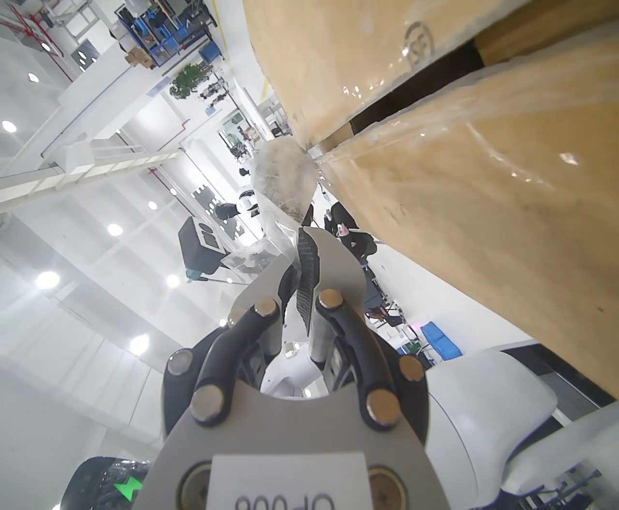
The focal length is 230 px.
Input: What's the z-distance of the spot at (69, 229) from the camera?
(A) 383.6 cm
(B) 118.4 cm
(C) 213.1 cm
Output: A
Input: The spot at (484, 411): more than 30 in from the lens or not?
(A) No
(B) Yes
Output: A
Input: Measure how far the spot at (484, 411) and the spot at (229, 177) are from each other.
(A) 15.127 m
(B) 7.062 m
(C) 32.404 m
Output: B
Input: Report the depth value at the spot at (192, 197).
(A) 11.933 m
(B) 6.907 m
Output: B
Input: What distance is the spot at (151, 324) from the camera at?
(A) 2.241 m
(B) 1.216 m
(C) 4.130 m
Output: C
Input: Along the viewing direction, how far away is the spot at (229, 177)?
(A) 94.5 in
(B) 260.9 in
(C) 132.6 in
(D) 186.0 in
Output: B
